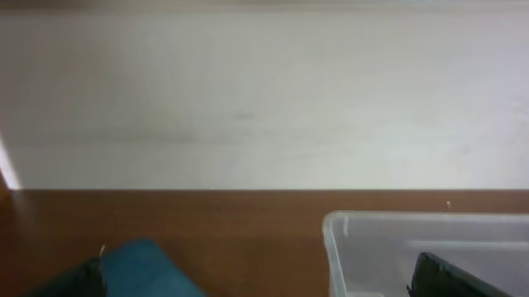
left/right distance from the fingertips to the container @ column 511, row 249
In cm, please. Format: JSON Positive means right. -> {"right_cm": 31.7}
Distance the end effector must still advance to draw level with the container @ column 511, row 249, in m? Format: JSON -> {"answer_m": 0.238}
